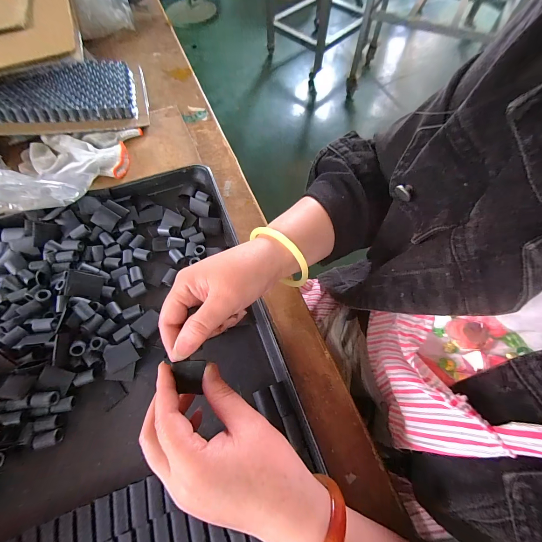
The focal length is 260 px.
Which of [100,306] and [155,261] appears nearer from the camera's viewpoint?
[100,306]

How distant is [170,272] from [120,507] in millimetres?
231

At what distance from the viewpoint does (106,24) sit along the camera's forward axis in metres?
0.582

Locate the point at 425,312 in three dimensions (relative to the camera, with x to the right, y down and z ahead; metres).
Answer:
(0.126, 0.034, 0.215)

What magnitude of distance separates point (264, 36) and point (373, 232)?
231.0 centimetres

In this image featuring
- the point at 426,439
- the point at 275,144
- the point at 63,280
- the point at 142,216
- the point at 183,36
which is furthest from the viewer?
the point at 183,36

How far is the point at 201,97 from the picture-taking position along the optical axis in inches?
20.64

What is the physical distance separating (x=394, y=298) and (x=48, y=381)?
0.358m

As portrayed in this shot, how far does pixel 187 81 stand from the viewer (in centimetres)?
55.0

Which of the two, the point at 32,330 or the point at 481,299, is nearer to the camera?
the point at 481,299

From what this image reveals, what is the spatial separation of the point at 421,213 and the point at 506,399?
14.9 cm

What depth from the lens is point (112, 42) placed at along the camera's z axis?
594 mm

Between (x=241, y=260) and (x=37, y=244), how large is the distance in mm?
298

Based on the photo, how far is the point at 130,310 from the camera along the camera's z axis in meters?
0.314

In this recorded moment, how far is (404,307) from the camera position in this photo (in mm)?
233

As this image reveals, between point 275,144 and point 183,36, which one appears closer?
point 275,144

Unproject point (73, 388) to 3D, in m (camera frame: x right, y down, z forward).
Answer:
(-0.209, 0.124, 0.278)

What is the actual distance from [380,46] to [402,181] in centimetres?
245.5

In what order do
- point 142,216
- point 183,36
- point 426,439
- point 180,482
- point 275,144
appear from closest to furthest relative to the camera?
point 180,482, point 426,439, point 142,216, point 275,144, point 183,36

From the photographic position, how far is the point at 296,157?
160.6 cm

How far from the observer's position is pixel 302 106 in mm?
1771

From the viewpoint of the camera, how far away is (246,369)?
302 millimetres

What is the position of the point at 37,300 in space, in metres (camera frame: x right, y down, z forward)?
(-0.264, 0.033, 0.297)
